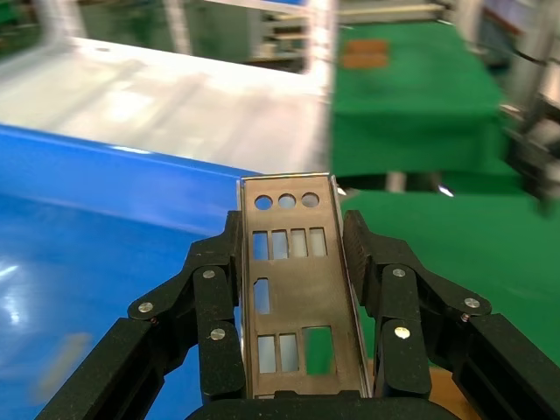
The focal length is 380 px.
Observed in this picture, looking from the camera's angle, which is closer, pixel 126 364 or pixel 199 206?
pixel 126 364

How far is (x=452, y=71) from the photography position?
133.4 centimetres

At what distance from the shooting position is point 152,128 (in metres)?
0.46

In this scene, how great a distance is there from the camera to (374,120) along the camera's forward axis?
1.22 meters

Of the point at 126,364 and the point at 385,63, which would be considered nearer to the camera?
the point at 126,364

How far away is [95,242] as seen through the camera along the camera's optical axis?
1.060 ft

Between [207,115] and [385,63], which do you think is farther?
[385,63]

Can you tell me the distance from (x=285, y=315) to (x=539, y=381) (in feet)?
0.28

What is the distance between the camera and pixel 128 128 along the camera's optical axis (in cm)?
45.9

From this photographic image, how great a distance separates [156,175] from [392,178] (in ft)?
3.61

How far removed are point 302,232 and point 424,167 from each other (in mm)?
1232

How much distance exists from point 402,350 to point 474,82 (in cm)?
137.7

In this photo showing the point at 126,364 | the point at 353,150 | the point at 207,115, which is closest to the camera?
the point at 126,364

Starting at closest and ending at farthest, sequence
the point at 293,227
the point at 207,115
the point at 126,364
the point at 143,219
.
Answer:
1. the point at 126,364
2. the point at 293,227
3. the point at 143,219
4. the point at 207,115

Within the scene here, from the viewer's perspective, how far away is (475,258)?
65.2cm

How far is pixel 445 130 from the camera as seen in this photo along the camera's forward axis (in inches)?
47.67

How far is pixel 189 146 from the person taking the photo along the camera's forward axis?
1.440 feet

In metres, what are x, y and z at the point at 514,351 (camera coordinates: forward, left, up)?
(0.090, -0.055, -0.033)

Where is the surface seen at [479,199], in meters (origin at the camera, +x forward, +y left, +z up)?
(0.771, -0.397, 0.020)

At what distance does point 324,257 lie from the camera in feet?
0.54

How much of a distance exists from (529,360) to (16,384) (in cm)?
27.5

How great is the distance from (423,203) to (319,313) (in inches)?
26.91

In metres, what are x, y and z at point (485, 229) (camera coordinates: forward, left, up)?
(0.702, -0.373, -0.036)
